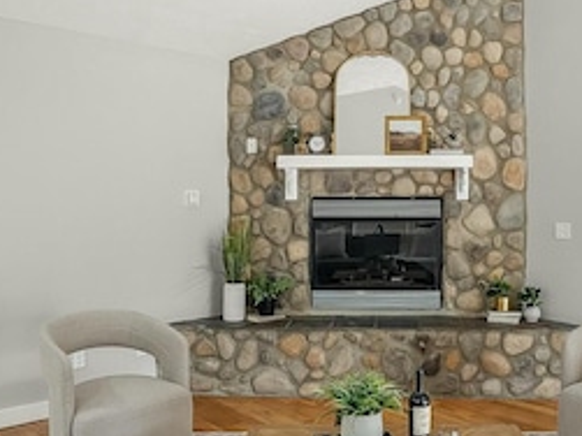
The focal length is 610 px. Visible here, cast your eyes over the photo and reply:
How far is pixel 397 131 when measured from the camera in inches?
179

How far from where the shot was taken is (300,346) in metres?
4.24

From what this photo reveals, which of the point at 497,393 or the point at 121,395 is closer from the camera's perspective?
the point at 121,395

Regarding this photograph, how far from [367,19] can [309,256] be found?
6.04ft

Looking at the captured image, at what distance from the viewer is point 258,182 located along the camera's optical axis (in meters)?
4.72

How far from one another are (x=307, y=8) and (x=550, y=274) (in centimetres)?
256

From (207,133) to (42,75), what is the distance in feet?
3.77

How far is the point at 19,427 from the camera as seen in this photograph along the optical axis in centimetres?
378

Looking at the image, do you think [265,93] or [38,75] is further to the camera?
[265,93]

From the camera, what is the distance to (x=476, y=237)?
442 cm

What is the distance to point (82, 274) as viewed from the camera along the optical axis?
4.09m

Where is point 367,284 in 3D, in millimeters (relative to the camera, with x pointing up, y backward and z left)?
(-501, -4625, -611)

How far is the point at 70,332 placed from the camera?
3157 millimetres

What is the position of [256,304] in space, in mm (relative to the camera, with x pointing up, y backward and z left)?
(-625, -4503, 215)

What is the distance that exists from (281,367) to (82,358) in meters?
1.25

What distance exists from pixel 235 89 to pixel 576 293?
9.49ft

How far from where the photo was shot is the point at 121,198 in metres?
4.26

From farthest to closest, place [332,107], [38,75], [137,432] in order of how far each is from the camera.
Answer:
1. [332,107]
2. [38,75]
3. [137,432]

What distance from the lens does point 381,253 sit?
4604 mm

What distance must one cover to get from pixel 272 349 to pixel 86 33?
2378 mm

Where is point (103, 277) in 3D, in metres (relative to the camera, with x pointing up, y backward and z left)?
(-0.38, -4.17, 1.17)

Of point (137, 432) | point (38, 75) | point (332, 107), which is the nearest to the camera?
point (137, 432)

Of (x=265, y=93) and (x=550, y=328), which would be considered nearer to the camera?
(x=550, y=328)
